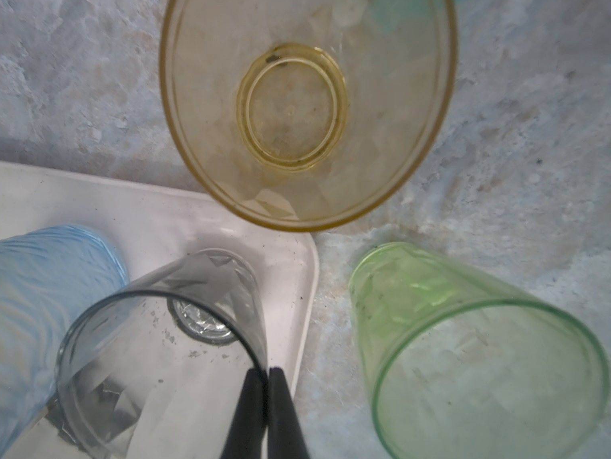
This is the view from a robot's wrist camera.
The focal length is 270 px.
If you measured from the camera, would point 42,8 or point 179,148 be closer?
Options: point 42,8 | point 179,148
point 179,148
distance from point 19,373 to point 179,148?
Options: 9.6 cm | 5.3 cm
9.6 cm
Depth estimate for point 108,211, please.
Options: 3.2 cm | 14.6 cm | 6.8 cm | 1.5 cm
14.6 cm
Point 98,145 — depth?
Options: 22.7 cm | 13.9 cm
13.9 cm
